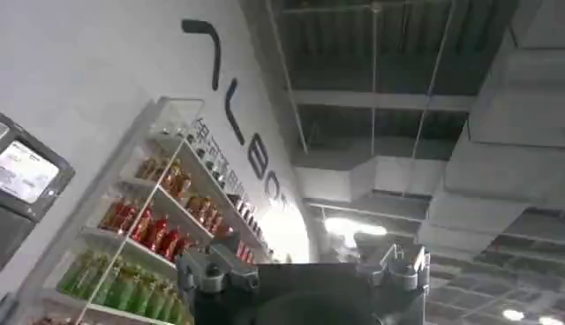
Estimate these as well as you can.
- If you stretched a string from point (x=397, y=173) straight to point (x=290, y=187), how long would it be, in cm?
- roughly 198.1 centimetres
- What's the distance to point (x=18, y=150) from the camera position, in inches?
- roughly 21.9 inches
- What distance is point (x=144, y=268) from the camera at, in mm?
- roughly 1933 millimetres
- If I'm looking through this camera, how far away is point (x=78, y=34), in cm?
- roughly 152.2 centimetres
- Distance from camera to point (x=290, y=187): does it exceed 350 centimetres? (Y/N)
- Y
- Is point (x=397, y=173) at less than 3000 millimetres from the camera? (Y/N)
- N
